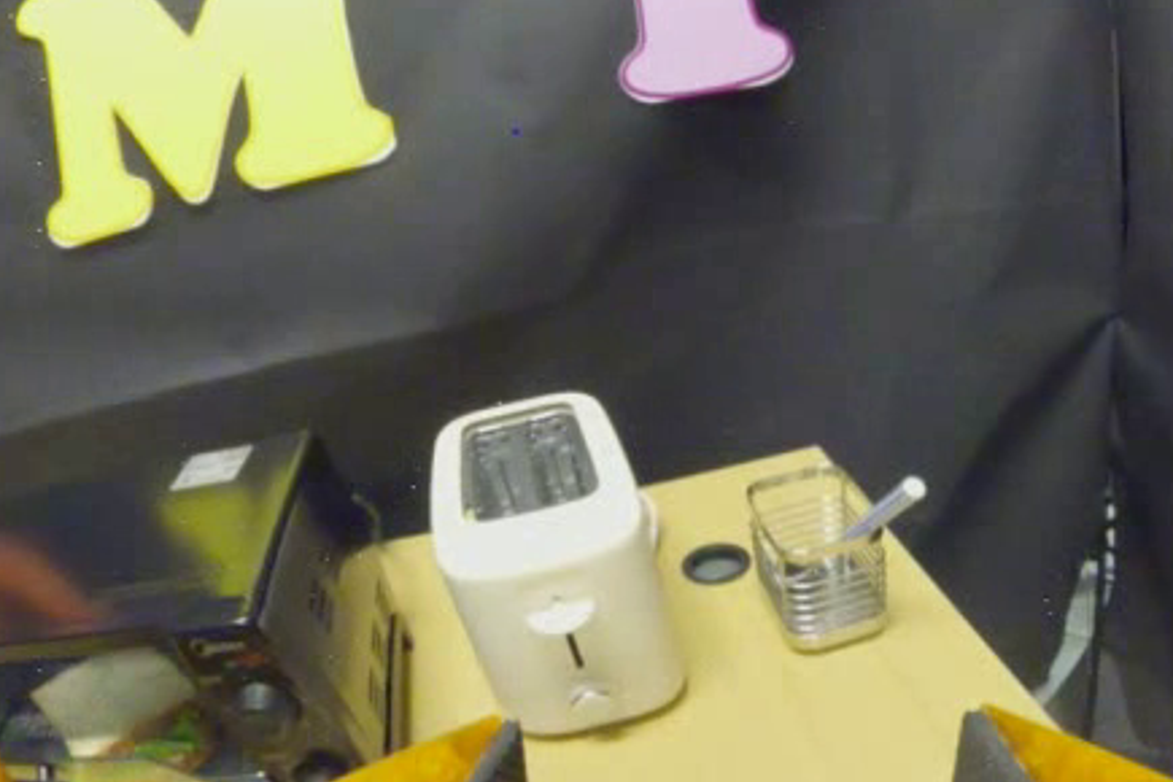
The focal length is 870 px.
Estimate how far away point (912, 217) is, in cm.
87.2
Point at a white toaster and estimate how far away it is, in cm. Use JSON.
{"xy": [546, 519], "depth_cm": 47.0}
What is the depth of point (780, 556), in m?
0.544
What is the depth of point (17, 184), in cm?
60.2
